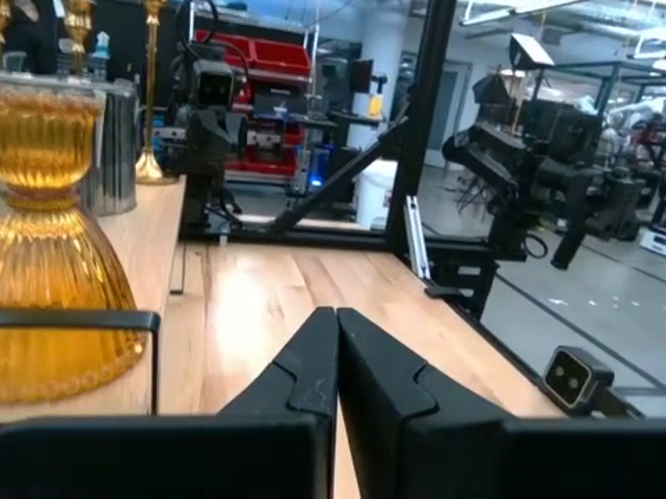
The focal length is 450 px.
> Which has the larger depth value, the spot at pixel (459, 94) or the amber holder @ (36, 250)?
the spot at pixel (459, 94)
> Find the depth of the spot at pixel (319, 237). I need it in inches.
32 inches
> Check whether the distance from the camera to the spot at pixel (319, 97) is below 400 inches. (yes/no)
yes
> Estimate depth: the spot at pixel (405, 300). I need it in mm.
642 millimeters
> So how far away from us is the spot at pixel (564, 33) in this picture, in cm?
480 centimeters
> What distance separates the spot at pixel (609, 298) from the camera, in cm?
341 centimeters
